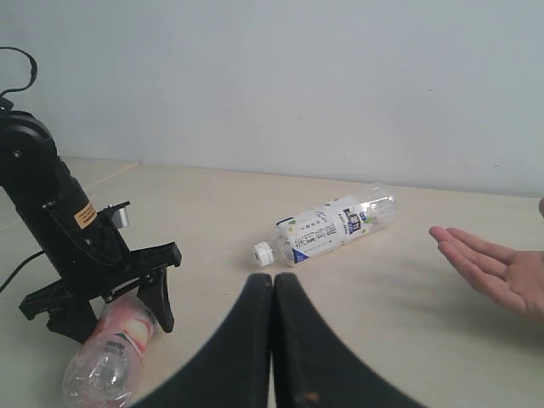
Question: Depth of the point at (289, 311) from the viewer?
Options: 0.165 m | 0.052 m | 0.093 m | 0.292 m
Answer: 0.093 m

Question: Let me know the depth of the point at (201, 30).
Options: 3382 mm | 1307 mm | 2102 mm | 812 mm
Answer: 812 mm

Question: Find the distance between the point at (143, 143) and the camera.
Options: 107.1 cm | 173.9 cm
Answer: 107.1 cm

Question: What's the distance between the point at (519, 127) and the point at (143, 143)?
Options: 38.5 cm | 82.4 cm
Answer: 82.4 cm

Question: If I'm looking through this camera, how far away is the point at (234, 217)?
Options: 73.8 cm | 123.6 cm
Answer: 73.8 cm

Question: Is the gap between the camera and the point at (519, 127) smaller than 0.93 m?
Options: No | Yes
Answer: Yes

